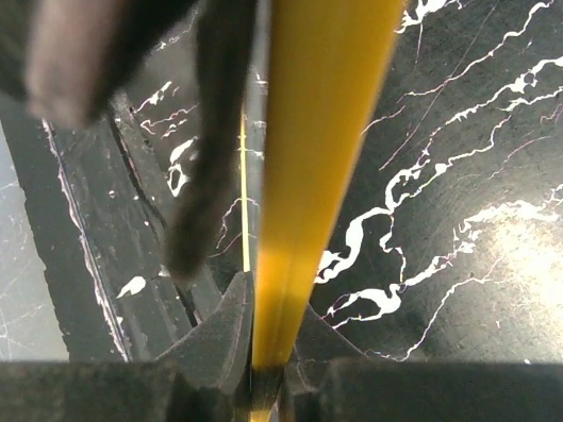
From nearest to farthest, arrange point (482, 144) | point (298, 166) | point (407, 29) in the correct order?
point (298, 166) < point (482, 144) < point (407, 29)

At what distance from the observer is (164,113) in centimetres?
40.4

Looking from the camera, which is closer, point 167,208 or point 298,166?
point 298,166

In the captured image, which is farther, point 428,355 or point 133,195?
point 133,195

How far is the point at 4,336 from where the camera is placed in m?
0.419

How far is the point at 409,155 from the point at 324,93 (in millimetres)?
273

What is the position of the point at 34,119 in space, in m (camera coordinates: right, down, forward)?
(-0.258, -0.095, 0.475)

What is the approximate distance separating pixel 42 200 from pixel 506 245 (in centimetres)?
40.2

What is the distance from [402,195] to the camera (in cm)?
30.3

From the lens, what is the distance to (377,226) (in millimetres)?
305

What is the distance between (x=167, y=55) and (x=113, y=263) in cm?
19.2

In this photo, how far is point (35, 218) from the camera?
0.439 m

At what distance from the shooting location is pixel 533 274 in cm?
26.2

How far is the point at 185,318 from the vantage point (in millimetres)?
351

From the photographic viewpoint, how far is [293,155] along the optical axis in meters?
0.053

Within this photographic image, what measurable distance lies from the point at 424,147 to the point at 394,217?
0.050 metres

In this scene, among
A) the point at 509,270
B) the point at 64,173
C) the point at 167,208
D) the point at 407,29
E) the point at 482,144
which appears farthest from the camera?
the point at 64,173

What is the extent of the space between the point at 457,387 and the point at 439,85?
1.012 ft

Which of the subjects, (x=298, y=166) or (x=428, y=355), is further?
(x=428, y=355)

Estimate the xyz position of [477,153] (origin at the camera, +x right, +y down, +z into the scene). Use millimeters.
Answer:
(122, -36, 291)

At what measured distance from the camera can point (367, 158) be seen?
319mm

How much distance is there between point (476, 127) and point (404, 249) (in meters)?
0.090

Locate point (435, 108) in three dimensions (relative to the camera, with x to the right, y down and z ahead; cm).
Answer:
(10.2, -6.8, 30.8)
